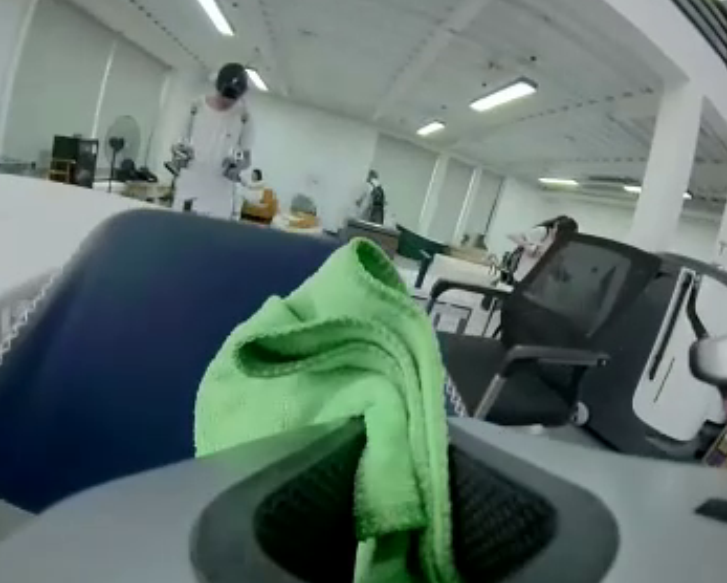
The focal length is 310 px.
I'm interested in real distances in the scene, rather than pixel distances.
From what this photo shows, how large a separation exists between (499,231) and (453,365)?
17.631ft

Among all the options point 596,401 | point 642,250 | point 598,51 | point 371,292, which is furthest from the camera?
point 598,51

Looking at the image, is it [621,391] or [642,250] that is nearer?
[642,250]

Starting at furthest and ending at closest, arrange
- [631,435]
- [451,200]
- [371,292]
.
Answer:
1. [451,200]
2. [631,435]
3. [371,292]

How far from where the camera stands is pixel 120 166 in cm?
385.4

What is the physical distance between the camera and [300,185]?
583.8cm

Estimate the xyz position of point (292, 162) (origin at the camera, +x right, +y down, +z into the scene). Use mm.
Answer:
(-1382, -2436, 5688)

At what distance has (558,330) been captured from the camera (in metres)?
0.951

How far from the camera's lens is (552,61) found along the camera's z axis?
7.479ft

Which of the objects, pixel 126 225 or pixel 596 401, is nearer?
pixel 126 225

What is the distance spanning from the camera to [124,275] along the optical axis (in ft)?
0.731

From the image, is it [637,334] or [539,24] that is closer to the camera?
[637,334]

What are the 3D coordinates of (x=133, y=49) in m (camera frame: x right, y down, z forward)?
(-3.405, -3.385, 3.292)

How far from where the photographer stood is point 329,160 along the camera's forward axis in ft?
18.573

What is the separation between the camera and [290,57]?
397.0cm

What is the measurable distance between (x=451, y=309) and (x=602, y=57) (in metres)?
2.615

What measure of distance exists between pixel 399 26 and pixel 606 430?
3.753 m

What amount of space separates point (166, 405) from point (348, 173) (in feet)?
19.613

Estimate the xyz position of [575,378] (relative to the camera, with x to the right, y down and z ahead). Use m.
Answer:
(0.655, 0.284, 0.860)

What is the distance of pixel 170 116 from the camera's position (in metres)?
4.680

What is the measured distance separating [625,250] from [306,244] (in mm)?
1086

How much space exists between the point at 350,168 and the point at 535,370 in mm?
5412

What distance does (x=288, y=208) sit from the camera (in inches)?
237.80
